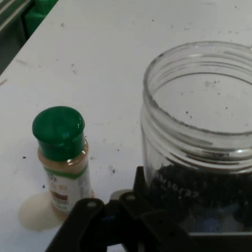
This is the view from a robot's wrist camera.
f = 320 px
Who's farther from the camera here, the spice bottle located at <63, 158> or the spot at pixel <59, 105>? the spot at pixel <59, 105>
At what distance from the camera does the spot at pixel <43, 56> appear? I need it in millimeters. ~493 millimeters
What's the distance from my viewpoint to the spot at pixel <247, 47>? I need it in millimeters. ~511 millimeters
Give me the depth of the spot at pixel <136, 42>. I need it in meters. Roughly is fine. ~0.52 meters
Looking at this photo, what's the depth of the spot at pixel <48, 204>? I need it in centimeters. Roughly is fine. ~30 centimeters
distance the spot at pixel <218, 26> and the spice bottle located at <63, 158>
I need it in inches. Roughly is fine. ~17 inches
